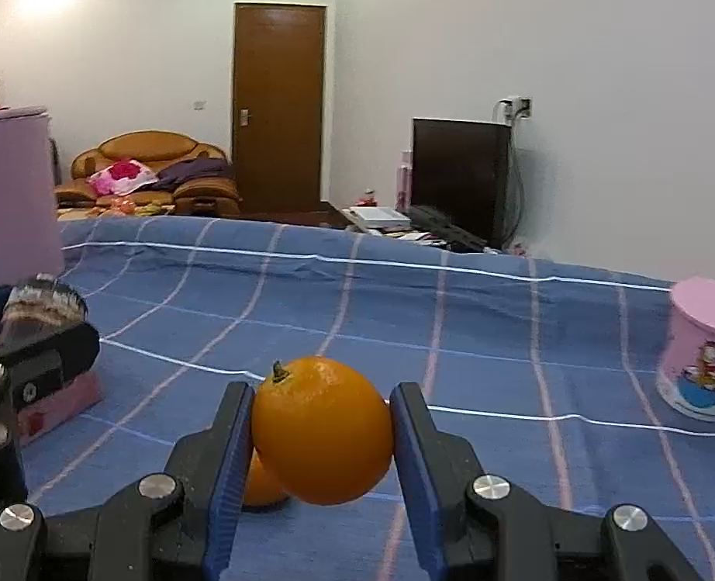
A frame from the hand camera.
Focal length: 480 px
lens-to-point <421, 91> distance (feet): 8.1
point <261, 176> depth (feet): 14.6
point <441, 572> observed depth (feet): 0.2
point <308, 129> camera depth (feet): 14.5
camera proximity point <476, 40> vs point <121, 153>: point <476, 40>
